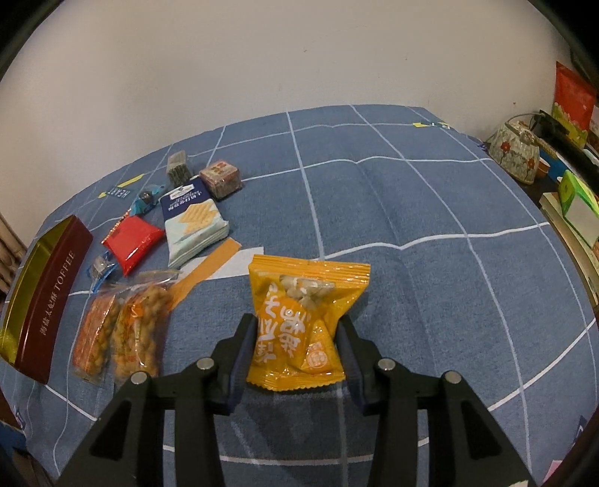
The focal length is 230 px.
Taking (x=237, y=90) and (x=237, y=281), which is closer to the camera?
(x=237, y=281)

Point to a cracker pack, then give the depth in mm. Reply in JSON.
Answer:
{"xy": [194, 225], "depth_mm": 183}

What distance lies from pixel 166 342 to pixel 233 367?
0.091 m

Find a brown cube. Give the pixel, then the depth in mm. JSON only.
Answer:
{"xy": [221, 178], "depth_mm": 213}

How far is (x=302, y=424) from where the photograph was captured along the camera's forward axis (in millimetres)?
96

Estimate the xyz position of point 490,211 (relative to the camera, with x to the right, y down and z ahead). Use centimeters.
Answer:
(19.3, -4.7, 16.3)

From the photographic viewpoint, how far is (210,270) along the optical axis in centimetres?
17.0

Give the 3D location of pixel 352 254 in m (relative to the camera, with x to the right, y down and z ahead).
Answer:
(0.040, -0.003, 0.158)

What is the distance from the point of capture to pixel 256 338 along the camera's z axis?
10.6 cm

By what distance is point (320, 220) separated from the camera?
0.183 metres

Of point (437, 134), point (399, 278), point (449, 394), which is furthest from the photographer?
point (437, 134)

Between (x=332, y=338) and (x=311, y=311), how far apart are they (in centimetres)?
1.7

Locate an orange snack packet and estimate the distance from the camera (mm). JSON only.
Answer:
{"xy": [299, 326], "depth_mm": 105}

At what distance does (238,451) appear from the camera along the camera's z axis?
8.9cm

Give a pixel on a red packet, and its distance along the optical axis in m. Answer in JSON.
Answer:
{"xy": [133, 238], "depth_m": 0.197}

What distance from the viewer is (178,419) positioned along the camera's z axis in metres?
0.048

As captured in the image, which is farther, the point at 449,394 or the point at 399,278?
the point at 399,278

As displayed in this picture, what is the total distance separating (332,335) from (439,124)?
15.87 inches

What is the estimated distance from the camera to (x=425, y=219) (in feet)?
0.548

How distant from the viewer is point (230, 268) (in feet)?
0.550

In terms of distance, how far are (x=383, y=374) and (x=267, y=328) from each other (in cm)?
5.9
